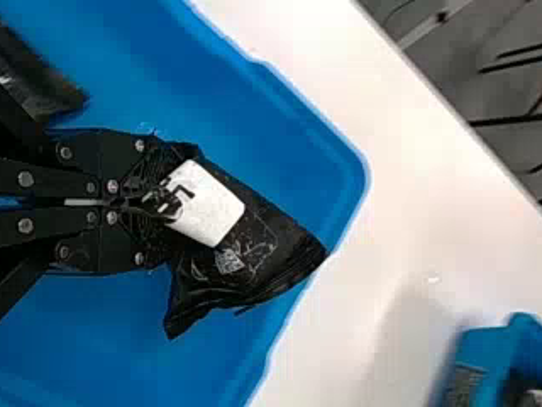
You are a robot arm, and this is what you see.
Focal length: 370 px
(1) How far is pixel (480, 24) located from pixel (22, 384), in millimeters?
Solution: It comes to 2075 millimeters.
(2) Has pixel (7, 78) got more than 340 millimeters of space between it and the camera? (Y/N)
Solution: N.
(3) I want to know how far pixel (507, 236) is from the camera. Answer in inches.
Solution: It's about 17.6 inches away.
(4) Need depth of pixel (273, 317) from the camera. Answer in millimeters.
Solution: 244 millimeters, roughly.
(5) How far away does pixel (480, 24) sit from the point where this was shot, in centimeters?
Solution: Maybe 166.4 centimeters.
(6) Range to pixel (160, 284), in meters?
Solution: It's 0.284 meters away.
